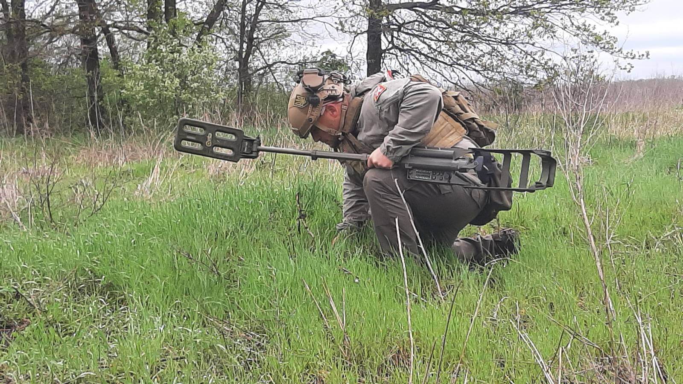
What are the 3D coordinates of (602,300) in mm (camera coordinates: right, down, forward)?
(1340, 556, 2666)

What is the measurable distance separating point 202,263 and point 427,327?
1409mm

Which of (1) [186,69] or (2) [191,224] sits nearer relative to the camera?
(2) [191,224]

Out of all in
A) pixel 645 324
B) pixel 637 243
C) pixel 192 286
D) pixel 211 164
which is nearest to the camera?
pixel 645 324

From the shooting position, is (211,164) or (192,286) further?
(211,164)

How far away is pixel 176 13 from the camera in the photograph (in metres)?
15.0

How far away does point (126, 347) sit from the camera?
2301 mm

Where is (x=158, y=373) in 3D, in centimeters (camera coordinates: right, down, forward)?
(-77, 77, 219)

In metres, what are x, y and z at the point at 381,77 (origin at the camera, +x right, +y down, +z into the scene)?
(0.27, -0.78, 3.52)

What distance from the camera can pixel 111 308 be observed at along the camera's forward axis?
112 inches

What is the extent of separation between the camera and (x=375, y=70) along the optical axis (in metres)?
14.8

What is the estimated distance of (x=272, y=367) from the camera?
2.23 m

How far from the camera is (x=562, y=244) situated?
3.46m

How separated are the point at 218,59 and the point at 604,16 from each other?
854cm

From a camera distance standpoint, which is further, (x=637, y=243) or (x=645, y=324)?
(x=637, y=243)

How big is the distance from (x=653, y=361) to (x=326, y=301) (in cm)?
155

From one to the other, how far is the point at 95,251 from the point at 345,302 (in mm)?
1704

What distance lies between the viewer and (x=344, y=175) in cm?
415

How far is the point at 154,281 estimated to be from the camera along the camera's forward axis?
9.60 ft

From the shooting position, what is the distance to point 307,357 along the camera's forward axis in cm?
227

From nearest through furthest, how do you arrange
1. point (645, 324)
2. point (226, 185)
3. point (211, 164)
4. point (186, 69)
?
1. point (645, 324)
2. point (226, 185)
3. point (211, 164)
4. point (186, 69)

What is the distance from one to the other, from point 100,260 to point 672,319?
3.12m

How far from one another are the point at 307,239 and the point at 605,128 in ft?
22.1
